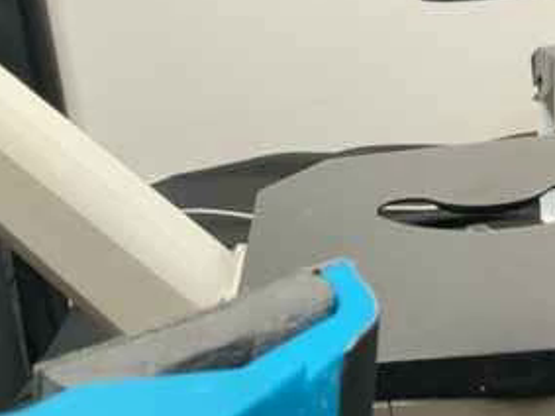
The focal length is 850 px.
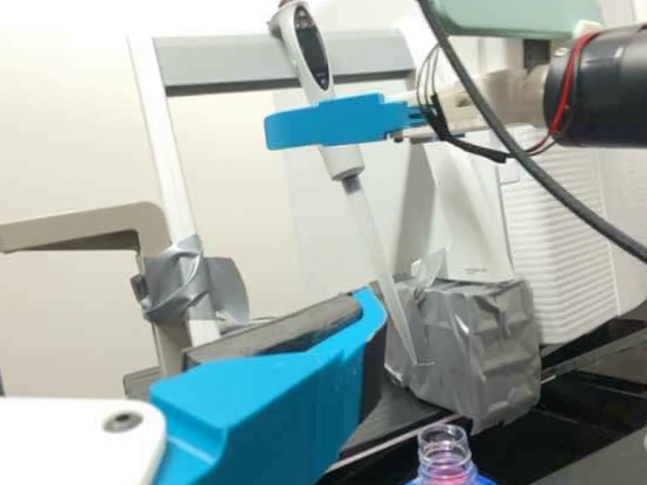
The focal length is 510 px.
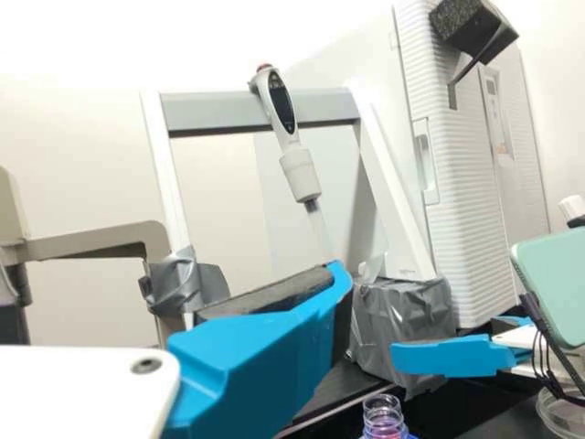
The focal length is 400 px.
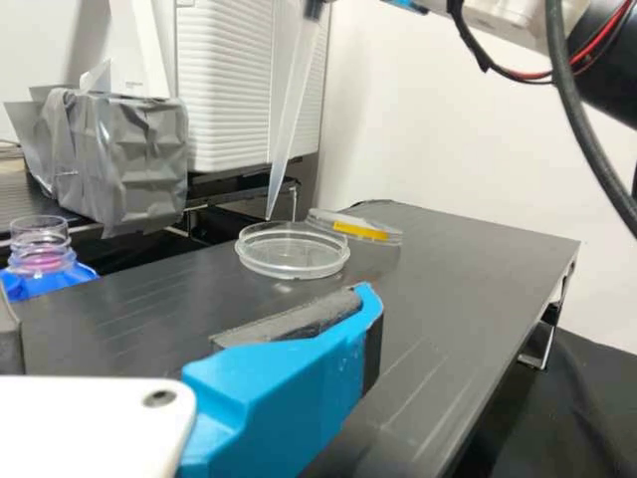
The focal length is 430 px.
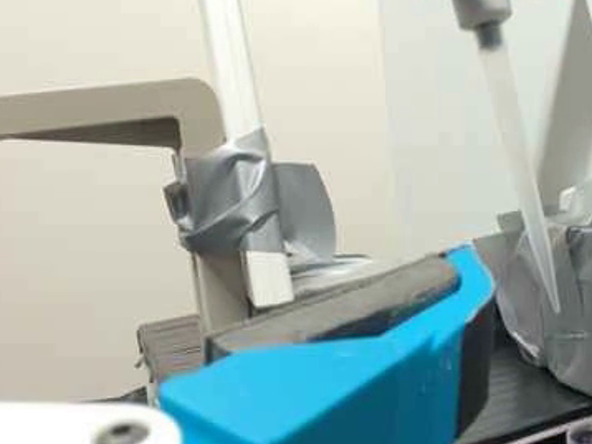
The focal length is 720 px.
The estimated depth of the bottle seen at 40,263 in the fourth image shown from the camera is 29.8 cm.
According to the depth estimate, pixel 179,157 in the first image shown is 114.3 cm from the camera.
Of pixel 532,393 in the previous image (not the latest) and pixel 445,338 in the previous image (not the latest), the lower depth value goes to pixel 445,338 in the previous image (not the latest).
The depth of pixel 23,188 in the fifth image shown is 113.3 cm.
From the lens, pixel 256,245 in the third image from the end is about 111.0 cm away.
